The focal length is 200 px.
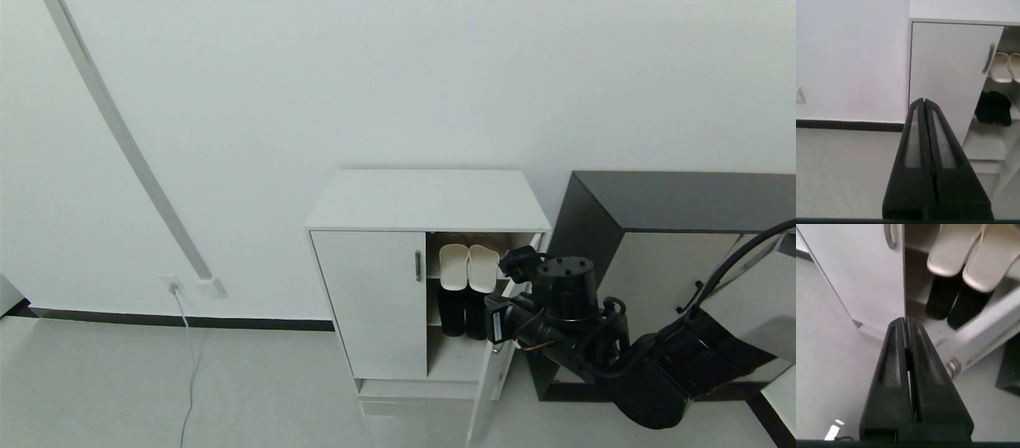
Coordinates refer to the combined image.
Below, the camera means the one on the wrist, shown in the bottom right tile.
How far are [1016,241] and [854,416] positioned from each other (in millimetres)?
805

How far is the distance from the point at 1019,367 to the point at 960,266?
1.707 ft

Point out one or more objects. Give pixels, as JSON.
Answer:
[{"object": "white slippers", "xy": [973, 255]}]

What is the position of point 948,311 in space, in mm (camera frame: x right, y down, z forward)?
(118, -72, 625)

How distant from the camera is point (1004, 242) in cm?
41.1

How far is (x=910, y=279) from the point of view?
26.71 inches

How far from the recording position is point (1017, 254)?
0.403m

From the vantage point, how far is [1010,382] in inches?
30.80

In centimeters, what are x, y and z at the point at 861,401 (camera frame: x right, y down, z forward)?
(-20.1, 27.9, 85.7)

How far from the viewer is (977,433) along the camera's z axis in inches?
31.70

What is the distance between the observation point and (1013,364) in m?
0.810

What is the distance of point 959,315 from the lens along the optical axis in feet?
2.009

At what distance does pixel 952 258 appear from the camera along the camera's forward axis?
419mm
